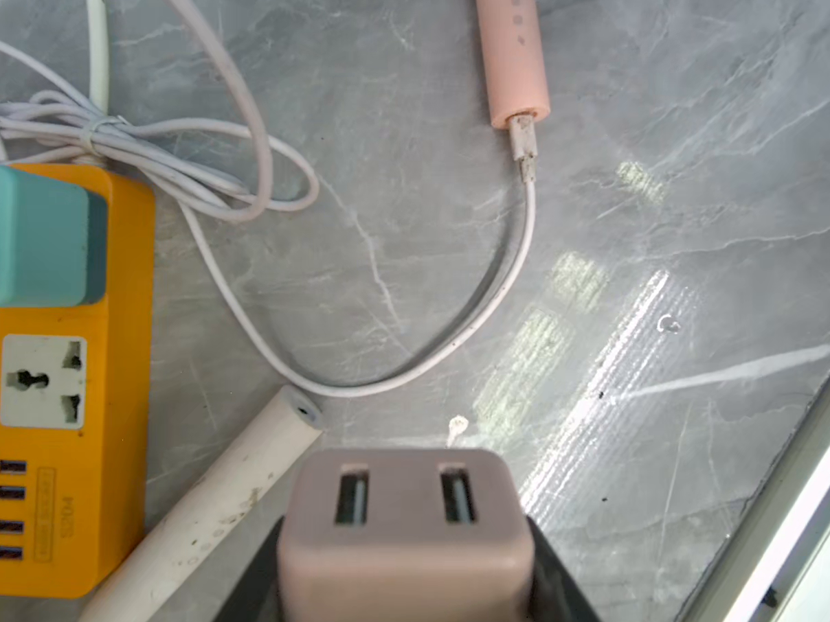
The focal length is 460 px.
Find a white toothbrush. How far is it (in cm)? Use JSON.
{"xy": [198, 524], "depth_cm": 18.7}
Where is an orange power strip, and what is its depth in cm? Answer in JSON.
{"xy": [71, 388], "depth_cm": 18.1}
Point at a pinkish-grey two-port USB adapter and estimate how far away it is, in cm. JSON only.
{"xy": [405, 552], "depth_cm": 6.8}
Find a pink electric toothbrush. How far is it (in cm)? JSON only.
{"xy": [510, 3], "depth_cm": 18.8}
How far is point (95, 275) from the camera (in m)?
0.17
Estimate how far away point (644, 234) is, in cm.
20.5
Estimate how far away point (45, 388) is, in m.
0.18
